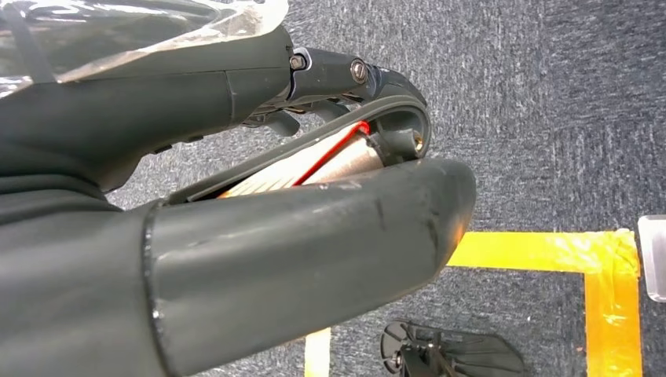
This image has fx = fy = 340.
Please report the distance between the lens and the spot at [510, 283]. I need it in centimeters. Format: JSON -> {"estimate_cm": 61.5}
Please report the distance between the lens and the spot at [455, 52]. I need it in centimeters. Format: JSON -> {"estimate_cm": 71.7}
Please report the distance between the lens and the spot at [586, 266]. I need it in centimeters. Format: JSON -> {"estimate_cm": 56.9}
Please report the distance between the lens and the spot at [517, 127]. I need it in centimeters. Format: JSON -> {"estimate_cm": 64.5}
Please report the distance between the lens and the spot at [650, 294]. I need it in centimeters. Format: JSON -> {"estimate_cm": 52.2}
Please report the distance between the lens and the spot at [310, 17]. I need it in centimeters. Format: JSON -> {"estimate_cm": 91.2}
